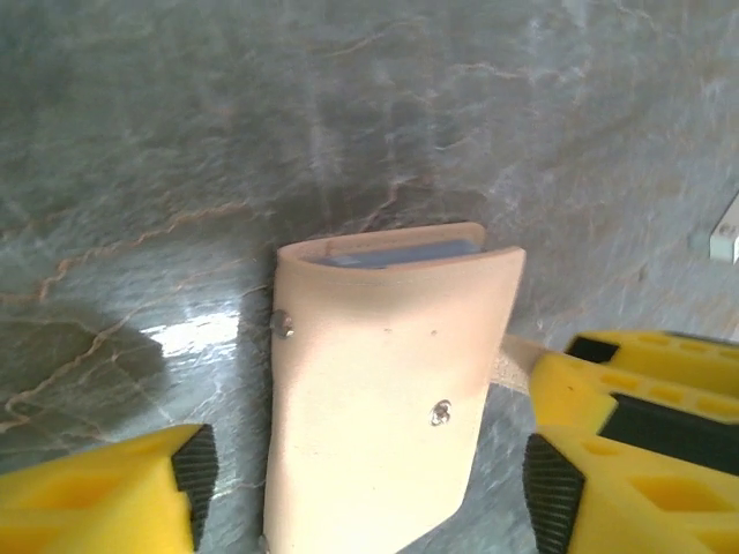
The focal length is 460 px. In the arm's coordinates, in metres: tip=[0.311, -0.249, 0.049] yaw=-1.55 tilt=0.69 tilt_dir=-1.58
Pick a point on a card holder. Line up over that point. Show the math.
Card holder: pixel (381, 382)
Where the gripper would land: (311, 392)
Gap right in the picture ≈ 0.018 m
Gap up in the picture ≈ -0.005 m (as if seen from straight overhead; perspective puts the point's pixel above the landing spot)
Picture right, in the arm's axes = (cos(yaw), sin(yaw)) = (cos(-1.55), sin(-1.55)) = (0.021, -1.000)
Picture up, in the arm's axes = (-sin(yaw), cos(yaw)) = (1.000, 0.021)
Move = gap right * picture right + gap up * picture up = 0.018 * (0.021, -1.000) + (-0.005) * (1.000, 0.021) = (-0.005, -0.018) m
Goal = tip + move = (0.311, -0.249) + (-0.005, -0.018) = (0.306, -0.267) m
Length of the move = sqrt((-0.005)^2 + (-0.018)^2) = 0.019 m
Already lined up (within 0.02 m)? 0.019 < 0.02, so yes
